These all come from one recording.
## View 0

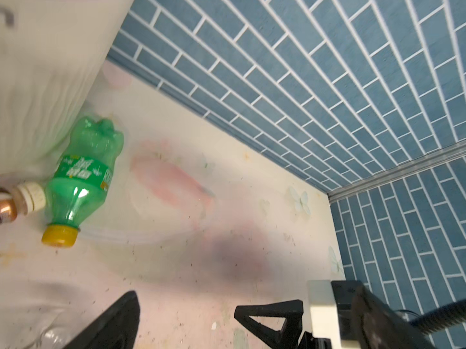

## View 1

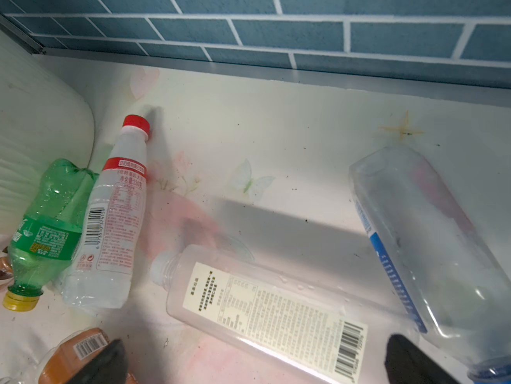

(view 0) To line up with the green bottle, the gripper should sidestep left.
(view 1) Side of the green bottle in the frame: left.
